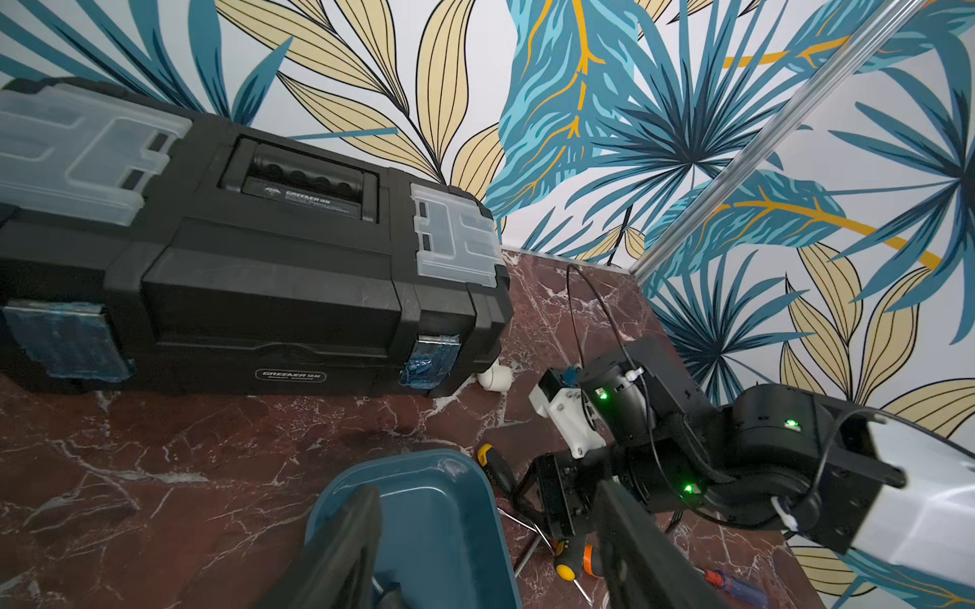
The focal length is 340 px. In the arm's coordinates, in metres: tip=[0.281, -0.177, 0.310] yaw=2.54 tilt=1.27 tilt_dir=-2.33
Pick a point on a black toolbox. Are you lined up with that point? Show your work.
Black toolbox: at (218, 259)
Where the gripper would land if it went straight down: (325, 600)
Offset right in the image ≈ -0.143 m
Offset up in the image ≈ 0.154 m
Image right, in the arm's axes = (cos(yaw), sin(yaw)) = (cos(2.54), sin(2.54)) = (-0.824, 0.566)
Image up, in the arm's axes = (-sin(yaw), cos(yaw)) = (-0.566, -0.824)
Move = offset right * image right + offset up * image up = -0.143 * (-0.824, 0.566) + 0.154 * (-0.566, -0.824) = (0.031, -0.208) m
New position = tip + move = (0.281, -0.177) + (0.031, -0.208) = (0.312, -0.385) m
Length of the move = sqrt(0.031^2 + (-0.208)^2) = 0.210 m
Lined up (within 0.02 m)? 0.210 >= 0.02, so no
